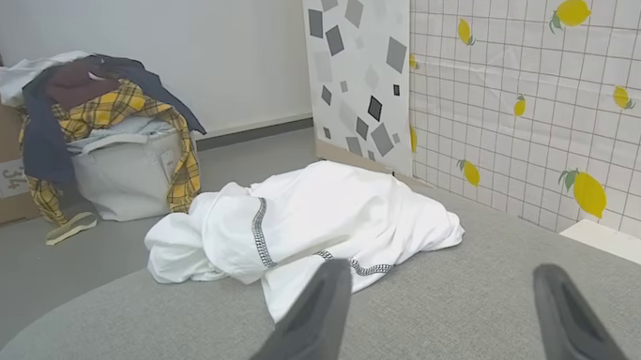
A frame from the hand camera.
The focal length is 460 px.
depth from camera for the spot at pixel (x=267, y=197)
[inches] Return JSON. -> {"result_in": 21.4}
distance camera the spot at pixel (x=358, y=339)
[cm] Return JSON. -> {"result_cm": 34.5}
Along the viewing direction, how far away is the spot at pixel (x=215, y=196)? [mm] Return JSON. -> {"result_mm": 472}
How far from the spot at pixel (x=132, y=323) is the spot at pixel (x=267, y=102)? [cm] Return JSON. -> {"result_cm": 180.5}
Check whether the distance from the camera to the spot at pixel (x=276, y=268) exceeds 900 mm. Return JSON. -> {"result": false}
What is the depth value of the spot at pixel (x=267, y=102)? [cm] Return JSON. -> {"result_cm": 217.4}
